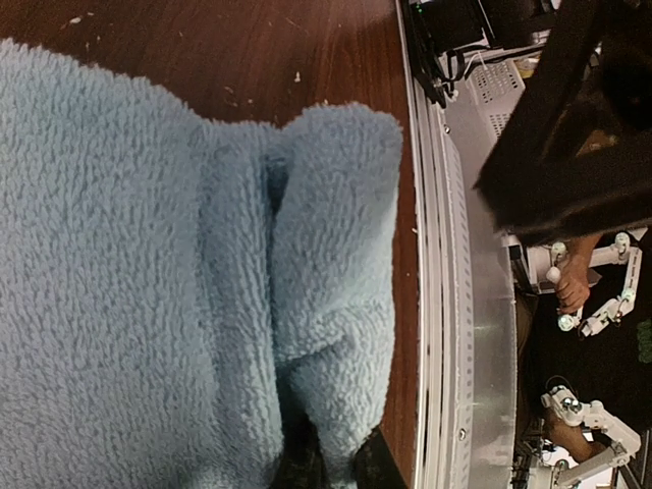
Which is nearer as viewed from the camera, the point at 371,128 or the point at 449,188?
the point at 371,128

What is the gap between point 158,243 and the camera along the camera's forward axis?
0.067 m

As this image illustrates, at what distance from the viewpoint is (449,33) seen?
0.295m

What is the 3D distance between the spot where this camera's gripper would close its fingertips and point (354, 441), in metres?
0.023

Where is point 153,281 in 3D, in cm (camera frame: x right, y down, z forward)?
(-3.8, 0.6, 6.5)

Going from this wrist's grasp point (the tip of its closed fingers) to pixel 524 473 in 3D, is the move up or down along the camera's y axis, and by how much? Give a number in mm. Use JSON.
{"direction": "down", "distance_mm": 501}

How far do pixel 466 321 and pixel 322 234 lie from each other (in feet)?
0.781

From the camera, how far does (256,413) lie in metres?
0.072

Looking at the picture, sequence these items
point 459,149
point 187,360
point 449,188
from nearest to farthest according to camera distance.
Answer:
point 187,360 < point 449,188 < point 459,149

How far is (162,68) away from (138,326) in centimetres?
7.0

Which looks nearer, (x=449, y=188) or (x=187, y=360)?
(x=187, y=360)

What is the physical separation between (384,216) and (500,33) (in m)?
0.312

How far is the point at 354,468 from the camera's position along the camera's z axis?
0.236ft

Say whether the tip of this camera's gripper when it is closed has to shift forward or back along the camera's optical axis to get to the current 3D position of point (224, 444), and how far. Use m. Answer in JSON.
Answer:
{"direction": "back", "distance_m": 0.023}

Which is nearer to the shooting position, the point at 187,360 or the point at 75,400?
the point at 75,400

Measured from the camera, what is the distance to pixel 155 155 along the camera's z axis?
0.066 meters

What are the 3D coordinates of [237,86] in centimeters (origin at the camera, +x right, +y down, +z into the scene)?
(-3.2, -5.7, 10.3)

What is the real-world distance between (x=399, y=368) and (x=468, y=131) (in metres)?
0.380

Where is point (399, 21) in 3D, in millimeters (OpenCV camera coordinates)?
(65, -232, 284)

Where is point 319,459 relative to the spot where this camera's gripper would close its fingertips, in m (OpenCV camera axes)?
(-0.005, -0.003, -0.020)

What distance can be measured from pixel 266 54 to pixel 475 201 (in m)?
0.334

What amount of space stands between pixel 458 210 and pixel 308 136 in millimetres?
257

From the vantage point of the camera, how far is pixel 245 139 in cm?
8.3

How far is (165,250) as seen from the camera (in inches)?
2.66

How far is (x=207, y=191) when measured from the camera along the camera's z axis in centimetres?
7.7

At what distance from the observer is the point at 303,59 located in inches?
5.38

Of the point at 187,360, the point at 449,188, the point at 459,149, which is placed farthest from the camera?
the point at 459,149
